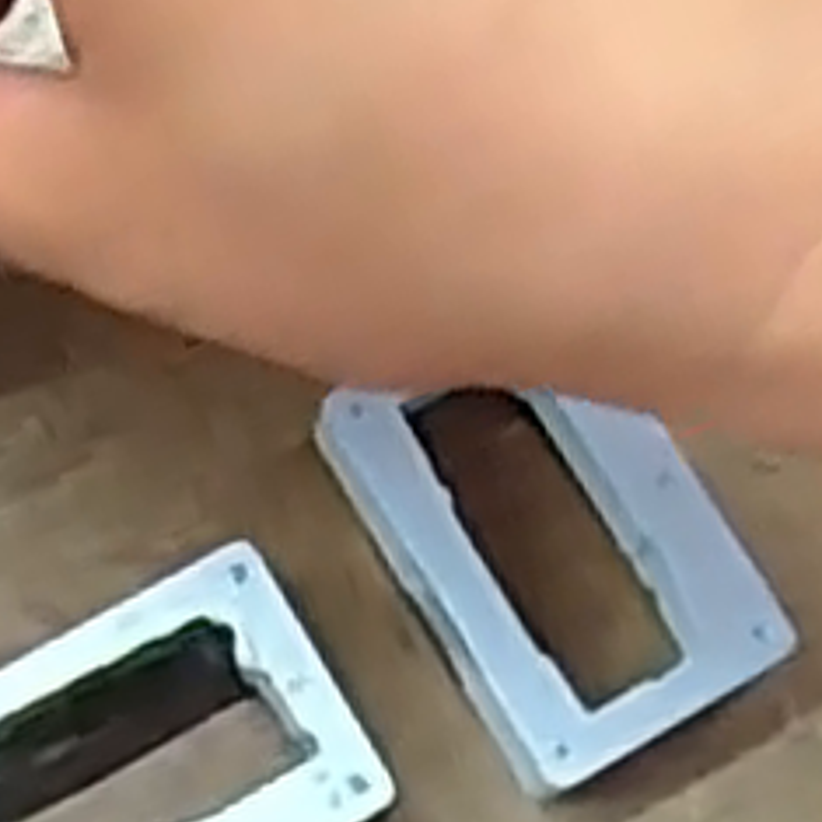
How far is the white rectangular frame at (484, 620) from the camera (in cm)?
31.8
